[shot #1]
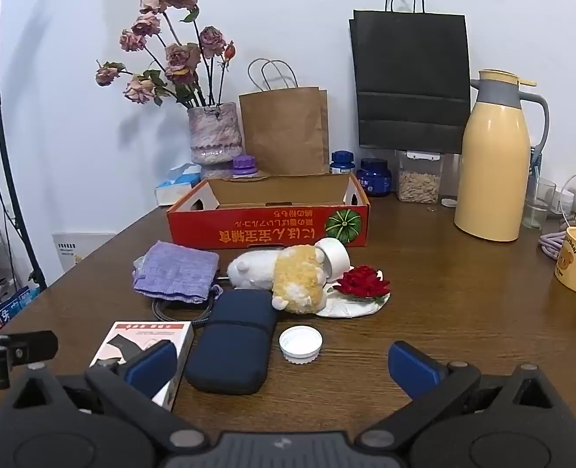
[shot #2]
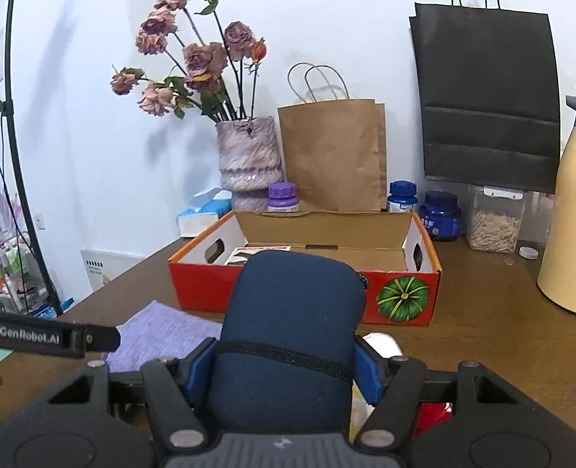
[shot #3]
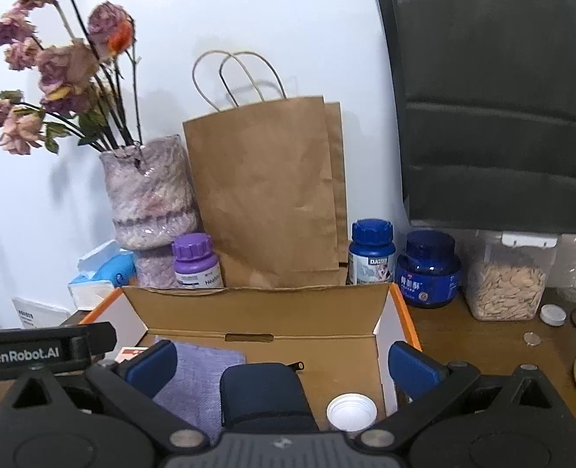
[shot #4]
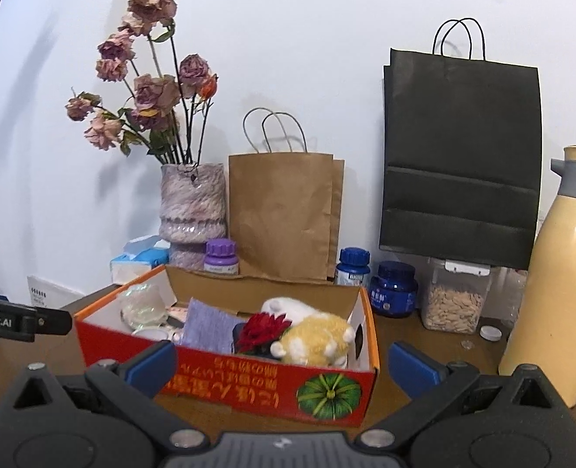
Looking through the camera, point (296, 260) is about 553 mm away.
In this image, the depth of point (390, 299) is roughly 512 mm.
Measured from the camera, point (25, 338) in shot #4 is 145 mm away.
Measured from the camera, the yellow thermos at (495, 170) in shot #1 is 470 mm away.
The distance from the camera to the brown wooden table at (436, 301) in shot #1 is 364 mm.
